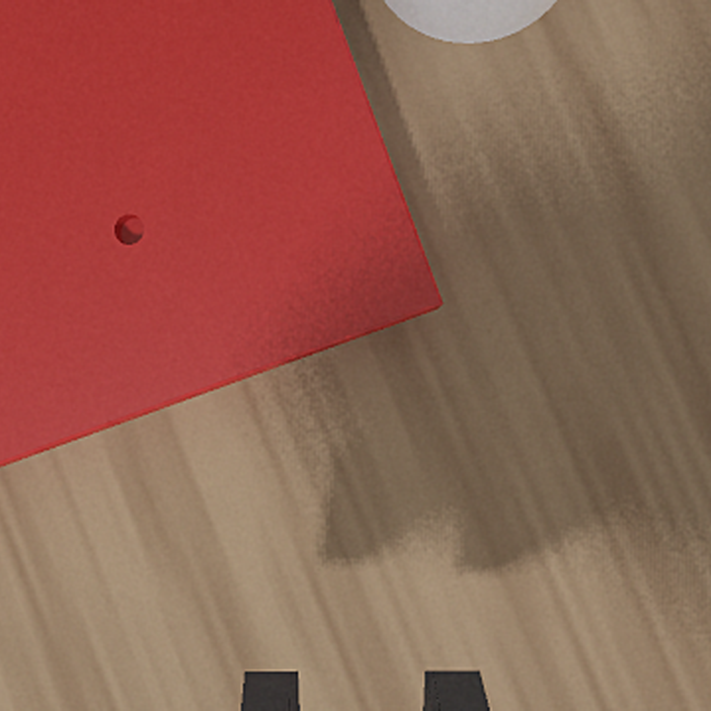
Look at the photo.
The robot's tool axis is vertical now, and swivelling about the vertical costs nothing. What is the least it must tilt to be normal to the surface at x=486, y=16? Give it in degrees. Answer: about 86 deg
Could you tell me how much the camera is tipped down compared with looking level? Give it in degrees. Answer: about 88 deg
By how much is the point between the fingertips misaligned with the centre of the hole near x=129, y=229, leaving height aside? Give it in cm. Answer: about 8 cm
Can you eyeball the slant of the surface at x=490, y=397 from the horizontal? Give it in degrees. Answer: about 0 deg
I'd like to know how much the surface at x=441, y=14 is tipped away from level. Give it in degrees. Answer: about 86 deg
